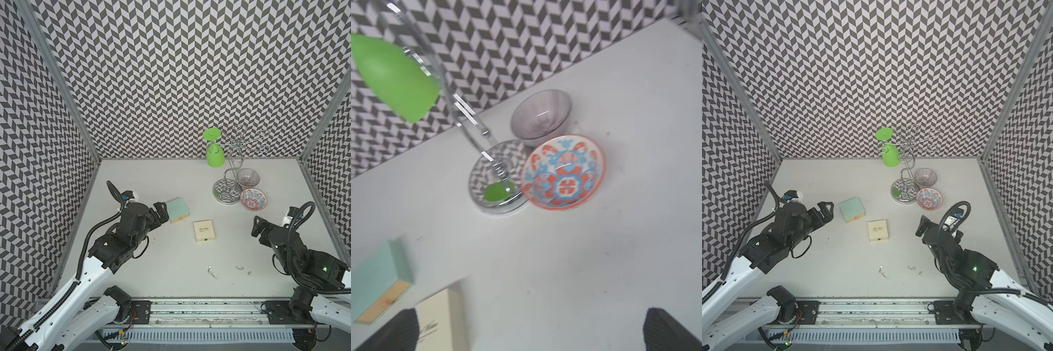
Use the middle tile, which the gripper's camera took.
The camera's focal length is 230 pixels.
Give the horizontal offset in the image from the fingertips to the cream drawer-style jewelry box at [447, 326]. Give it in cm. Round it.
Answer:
8 centimeters to the left
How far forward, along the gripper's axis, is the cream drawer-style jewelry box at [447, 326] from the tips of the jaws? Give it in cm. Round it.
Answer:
roughly 12 centimeters
